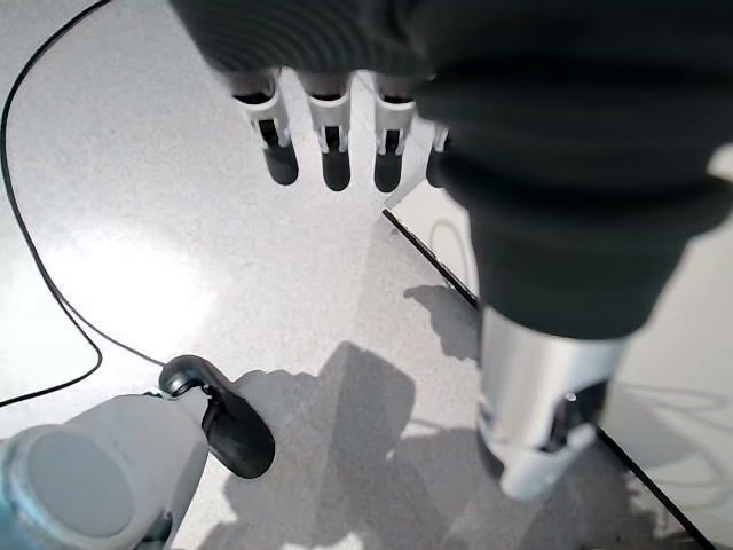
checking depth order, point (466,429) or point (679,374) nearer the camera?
point (679,374)
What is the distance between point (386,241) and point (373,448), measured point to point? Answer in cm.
31.9 centimetres
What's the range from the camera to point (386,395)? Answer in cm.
52.2 centimetres
